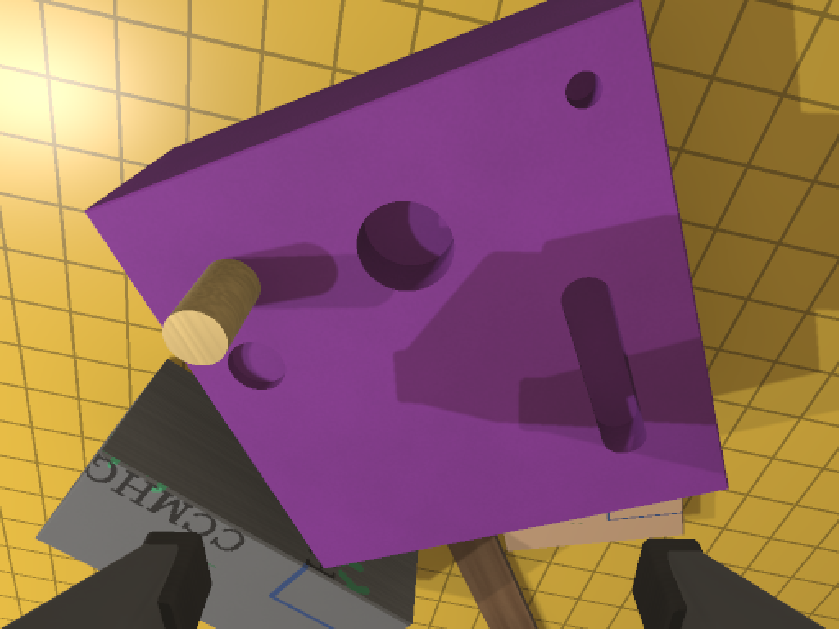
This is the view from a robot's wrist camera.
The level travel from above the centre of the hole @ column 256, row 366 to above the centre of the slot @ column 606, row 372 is 8.1 cm.
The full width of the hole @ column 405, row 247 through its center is 2.0 cm.
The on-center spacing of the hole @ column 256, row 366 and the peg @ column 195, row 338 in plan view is 2.2 cm.
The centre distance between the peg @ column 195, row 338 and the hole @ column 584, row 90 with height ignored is 8.1 cm.
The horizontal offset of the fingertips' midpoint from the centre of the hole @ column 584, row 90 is 7.7 cm.
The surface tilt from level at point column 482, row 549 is 0 degrees.
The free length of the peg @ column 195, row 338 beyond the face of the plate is 2.2 cm.
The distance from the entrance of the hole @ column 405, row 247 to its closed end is 1.2 cm.
